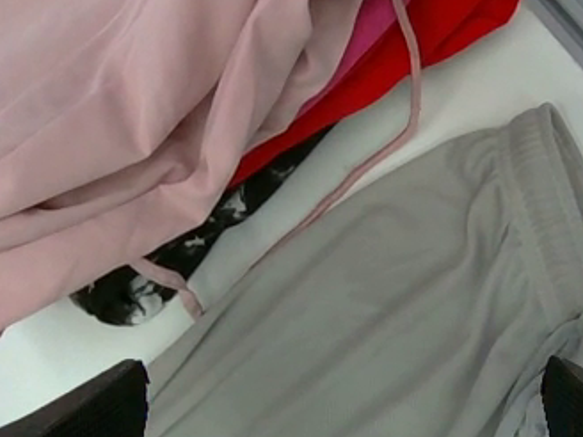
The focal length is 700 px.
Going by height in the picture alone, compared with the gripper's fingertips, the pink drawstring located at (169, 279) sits higher.
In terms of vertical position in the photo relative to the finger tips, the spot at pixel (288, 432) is further down.
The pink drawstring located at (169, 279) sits 23.2 centimeters from the gripper's fingertips.
